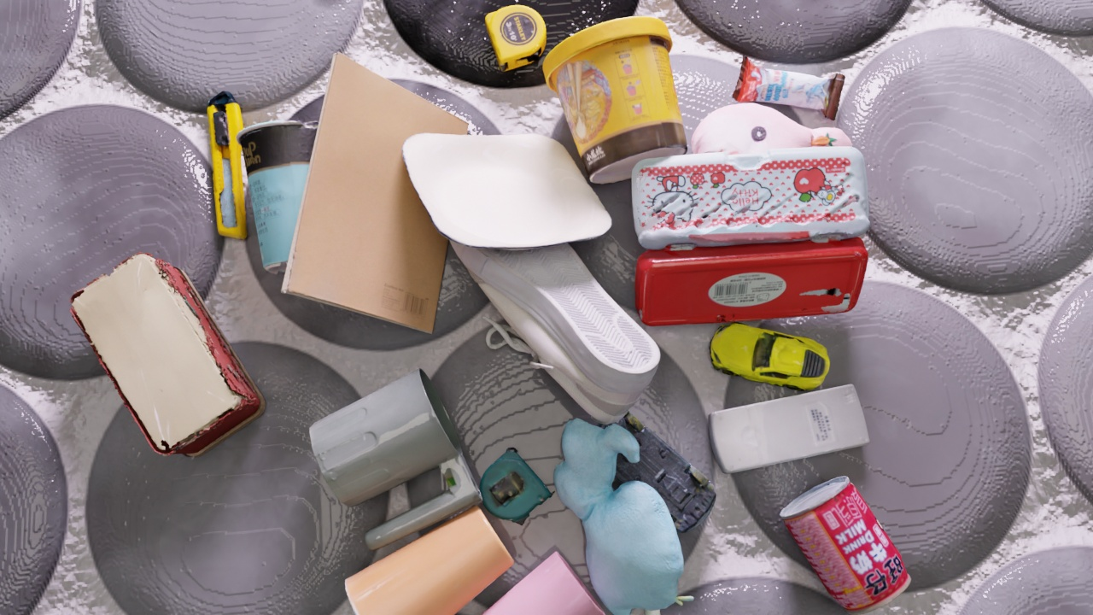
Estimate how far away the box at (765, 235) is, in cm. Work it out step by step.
Edges: (633, 223), (869, 223)
Actual span parallel to the image plane ≈ 20.4 cm
Apparent span = 869 - 633 = 236 px
Focal length ≈ 780 px
Depth = focal length × actual span / apparent span = 780 × 20.4 / 236 = 67.4 cm
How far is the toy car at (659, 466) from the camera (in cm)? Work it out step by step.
Edges: (621, 420), (715, 499)
Actual span parallel to the image plane ≈ 10.7 cm
Apparent span = √((715 - 621)² + (499 - 420)²) = 123 px
Depth = focal length × actual span / apparent span = 780 × 10.7 / 123 = 67.9 cm
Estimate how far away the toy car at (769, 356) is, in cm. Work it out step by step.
Edges: (710, 343), (829, 369)
Actual span parallel to the image plane ≈ 10.9 cm
Apparent span = √((829 - 710)² + (369 - 343)²) = 122 px
Depth = focal length × actual span / apparent span = 780 × 10.9 / 122 = 69.7 cm
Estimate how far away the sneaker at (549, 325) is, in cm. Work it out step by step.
Edges: (454, 241), (614, 422)
Actual span parallel to the image plane ≈ 21.3 cm
Apparent span = √((614 - 454)² + (422 - 241)²) = 242 px
Depth = focal length × actual span / apparent span = 780 × 21.3 / 242 = 68.7 cm
